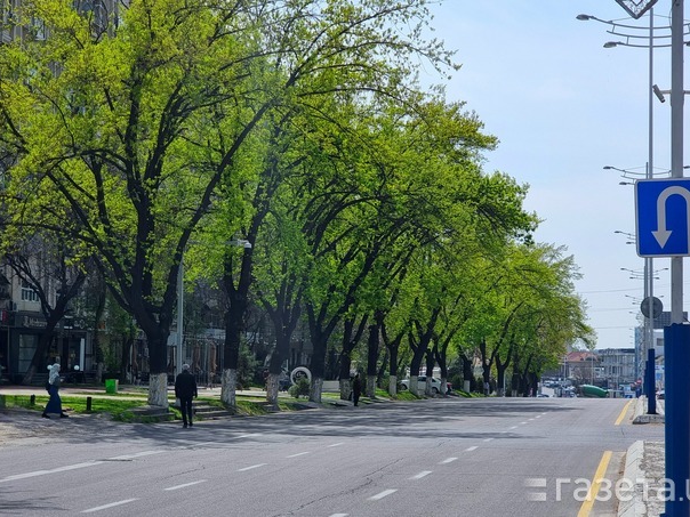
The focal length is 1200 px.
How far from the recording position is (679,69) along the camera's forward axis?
11.1 m

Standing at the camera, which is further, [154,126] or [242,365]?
[242,365]

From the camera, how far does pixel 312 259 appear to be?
4810 centimetres

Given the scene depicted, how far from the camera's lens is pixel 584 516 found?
14.7 metres

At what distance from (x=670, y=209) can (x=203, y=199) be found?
1179 inches

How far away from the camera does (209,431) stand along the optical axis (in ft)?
108

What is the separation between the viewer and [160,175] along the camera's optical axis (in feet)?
134

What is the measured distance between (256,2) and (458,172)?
19029mm

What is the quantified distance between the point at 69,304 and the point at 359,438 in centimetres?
4344

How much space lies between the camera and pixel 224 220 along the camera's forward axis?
130 feet

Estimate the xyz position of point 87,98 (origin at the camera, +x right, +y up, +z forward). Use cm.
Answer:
(-790, 491, 3695)

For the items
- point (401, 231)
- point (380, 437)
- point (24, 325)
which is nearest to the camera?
point (380, 437)

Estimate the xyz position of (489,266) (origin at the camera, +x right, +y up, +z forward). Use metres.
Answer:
(9.32, -0.52, 77.61)

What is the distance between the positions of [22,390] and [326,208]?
15516mm

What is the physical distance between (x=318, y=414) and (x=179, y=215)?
11.1 meters

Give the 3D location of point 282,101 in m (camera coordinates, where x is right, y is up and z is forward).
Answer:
(-1.99, 5.04, 38.47)

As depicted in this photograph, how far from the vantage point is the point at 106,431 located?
1238 inches

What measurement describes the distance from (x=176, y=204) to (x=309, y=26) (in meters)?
7.61

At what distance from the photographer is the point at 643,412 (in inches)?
1798

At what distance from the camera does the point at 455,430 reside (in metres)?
34.1

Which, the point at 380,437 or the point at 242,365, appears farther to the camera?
the point at 242,365

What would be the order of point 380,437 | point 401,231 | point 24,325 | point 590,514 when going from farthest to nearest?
point 24,325 → point 401,231 → point 380,437 → point 590,514

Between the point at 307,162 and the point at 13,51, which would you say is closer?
the point at 13,51
